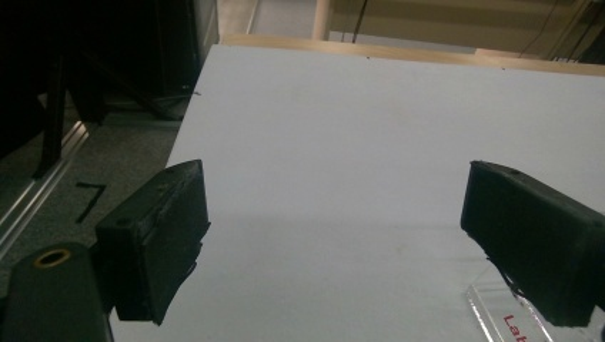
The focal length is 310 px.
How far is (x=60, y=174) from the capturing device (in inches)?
43.78

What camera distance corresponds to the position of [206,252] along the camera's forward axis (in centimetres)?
17.9

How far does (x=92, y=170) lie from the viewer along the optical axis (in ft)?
3.767

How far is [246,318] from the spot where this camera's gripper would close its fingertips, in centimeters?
9.2

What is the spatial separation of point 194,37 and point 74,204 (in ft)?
2.563

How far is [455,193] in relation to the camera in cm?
23.8

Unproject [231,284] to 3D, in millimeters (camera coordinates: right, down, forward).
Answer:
(-38, 61, 167)

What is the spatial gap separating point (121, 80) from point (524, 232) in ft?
4.758

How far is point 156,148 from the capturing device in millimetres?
1278

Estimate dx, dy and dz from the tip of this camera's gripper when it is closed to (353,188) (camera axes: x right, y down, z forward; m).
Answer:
(0.028, 0.011, 0.117)

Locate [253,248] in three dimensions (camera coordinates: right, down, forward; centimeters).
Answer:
(-2.9, 4.6, 18.4)

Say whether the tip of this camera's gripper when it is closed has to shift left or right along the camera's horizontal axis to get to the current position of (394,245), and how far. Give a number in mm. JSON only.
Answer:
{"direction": "right", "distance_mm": 49}

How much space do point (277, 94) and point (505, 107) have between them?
262mm

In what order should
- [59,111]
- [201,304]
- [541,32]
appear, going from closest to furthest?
[201,304]
[59,111]
[541,32]

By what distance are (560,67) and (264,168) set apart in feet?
1.932

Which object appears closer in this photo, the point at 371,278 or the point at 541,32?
the point at 371,278

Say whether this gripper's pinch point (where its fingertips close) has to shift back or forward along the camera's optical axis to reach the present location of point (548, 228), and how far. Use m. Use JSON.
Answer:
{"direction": "back", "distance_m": 0.038}

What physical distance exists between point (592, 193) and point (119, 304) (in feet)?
1.118

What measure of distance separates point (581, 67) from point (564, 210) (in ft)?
2.208

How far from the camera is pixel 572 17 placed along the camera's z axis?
1421 millimetres

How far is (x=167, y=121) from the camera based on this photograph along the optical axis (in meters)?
1.417

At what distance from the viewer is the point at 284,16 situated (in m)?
2.663

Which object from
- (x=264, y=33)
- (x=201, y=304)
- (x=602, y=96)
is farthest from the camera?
(x=264, y=33)

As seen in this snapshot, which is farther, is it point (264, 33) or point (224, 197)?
point (264, 33)

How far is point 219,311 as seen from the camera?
15.6 cm

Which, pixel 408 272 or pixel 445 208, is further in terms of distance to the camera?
pixel 445 208

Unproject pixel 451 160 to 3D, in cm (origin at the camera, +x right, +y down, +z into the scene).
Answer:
(12.9, -0.9, 26.7)
